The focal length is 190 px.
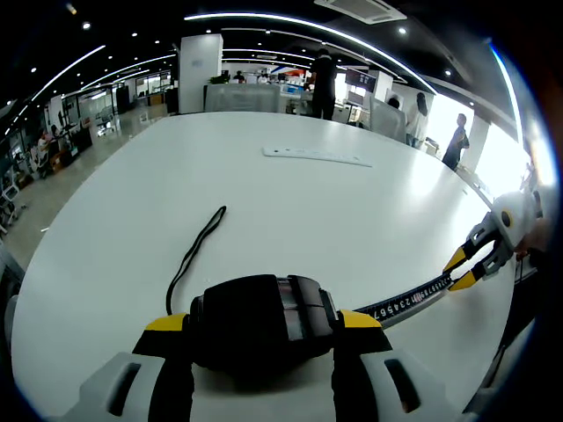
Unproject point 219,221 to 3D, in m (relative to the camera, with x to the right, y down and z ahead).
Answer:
(-0.063, -0.001, 0.218)

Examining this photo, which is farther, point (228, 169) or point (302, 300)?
point (228, 169)

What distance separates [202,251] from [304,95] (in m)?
3.452

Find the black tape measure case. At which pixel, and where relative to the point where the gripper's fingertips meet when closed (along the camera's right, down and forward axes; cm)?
[251, 303], offset (-1.2, -2.6, -4.5)

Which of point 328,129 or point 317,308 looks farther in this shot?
point 328,129

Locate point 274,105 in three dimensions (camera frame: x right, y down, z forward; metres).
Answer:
(0.019, -0.694, 0.953)

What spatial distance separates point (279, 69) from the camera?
14.676ft

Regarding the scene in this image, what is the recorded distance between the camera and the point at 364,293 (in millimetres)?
167

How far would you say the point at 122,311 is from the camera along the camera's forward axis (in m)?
0.118

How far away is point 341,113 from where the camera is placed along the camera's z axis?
3.010 meters

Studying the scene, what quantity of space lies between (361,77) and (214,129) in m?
4.081

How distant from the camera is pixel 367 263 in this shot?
19.7 centimetres

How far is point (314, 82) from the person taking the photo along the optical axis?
2.442 m

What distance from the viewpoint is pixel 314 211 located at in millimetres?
257

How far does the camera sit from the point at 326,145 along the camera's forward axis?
0.499 meters

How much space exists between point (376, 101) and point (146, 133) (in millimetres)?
1471

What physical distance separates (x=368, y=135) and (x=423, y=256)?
0.799 metres

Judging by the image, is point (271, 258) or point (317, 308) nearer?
point (317, 308)
